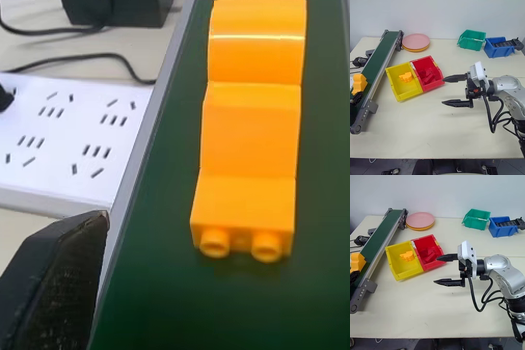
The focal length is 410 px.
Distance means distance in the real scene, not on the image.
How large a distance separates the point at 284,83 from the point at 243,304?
0.07m

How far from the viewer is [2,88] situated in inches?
10.62

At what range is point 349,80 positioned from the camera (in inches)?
6.76

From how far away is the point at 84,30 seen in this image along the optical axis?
1.153 ft

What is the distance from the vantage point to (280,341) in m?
0.11

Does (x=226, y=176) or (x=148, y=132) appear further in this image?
(x=148, y=132)

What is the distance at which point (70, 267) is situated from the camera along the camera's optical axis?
79 mm

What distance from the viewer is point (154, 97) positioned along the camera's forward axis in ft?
0.58

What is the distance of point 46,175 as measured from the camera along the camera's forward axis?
23.1cm

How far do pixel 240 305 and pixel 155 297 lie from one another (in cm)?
2.4

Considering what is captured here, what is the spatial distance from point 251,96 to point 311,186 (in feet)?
0.13

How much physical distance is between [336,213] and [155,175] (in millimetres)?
63

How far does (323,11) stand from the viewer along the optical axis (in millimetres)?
207

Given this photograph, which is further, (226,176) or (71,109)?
(71,109)

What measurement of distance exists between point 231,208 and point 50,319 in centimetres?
6.3

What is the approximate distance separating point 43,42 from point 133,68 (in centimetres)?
9.4

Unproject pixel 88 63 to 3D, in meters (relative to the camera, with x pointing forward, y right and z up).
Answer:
(0.326, -0.066, 0.086)

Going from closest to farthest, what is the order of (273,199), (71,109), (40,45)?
(273,199), (71,109), (40,45)

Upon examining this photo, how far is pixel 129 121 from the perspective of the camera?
24.5 centimetres

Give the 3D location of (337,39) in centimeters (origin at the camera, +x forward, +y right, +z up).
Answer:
(19.2, 7.8, 6.5)

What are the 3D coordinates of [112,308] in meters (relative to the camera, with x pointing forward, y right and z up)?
(0.116, -0.017, -0.038)

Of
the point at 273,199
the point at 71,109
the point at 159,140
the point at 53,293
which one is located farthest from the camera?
the point at 71,109

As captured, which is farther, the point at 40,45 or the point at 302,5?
the point at 40,45
